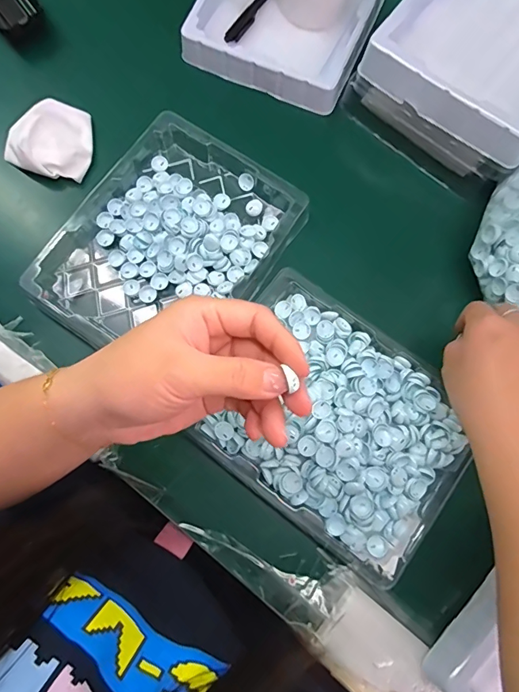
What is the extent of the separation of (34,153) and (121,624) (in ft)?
1.30

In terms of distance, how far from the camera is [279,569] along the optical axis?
0.35 meters

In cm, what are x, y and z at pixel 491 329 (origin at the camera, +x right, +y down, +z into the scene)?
(16.3, -1.1, 29.9)

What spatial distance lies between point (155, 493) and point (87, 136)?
0.35m

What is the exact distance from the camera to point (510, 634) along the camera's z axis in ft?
0.80

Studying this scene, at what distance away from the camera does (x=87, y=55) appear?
0.64m

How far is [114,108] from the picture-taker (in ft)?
2.33

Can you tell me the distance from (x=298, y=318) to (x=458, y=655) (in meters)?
0.28

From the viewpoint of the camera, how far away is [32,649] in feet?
0.66

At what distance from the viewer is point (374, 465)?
13.47 inches

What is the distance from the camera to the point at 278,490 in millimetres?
338

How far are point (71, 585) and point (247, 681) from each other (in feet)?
0.37

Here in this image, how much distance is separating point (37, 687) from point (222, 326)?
187mm

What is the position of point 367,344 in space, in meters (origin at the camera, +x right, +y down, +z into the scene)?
(0.093, -0.001, 0.366)

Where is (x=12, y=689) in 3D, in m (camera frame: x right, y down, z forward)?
(-0.108, 0.150, 0.185)

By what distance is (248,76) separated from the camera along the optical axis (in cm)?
44.0

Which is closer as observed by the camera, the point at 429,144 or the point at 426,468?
the point at 426,468

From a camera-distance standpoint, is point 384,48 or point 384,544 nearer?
point 384,544

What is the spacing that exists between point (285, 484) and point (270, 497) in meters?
0.01

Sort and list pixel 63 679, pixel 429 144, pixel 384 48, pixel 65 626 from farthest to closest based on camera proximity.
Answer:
pixel 429 144, pixel 384 48, pixel 65 626, pixel 63 679

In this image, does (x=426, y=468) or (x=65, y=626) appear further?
(x=426, y=468)

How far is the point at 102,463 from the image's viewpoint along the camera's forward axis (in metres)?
0.36

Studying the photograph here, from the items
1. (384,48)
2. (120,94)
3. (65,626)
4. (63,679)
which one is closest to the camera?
(63,679)
